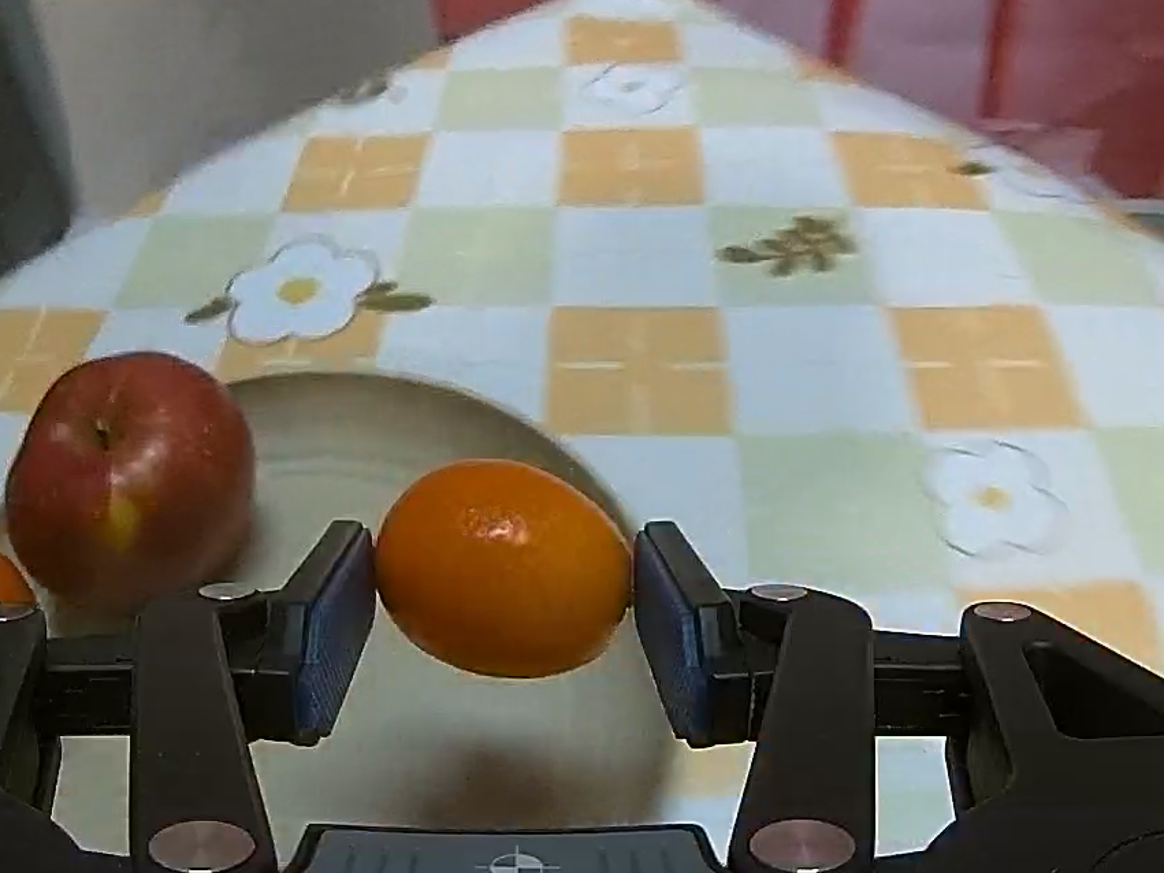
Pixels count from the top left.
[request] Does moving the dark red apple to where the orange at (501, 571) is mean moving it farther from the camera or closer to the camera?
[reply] Closer.
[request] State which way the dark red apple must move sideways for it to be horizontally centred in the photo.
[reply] Right.
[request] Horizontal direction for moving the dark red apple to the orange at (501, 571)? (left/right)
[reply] Right.
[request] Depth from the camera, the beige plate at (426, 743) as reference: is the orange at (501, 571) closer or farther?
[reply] Closer.
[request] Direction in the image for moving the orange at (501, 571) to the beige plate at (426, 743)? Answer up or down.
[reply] Down.
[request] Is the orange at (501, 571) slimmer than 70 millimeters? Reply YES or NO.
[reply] YES.
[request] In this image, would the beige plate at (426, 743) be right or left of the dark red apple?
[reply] Right.
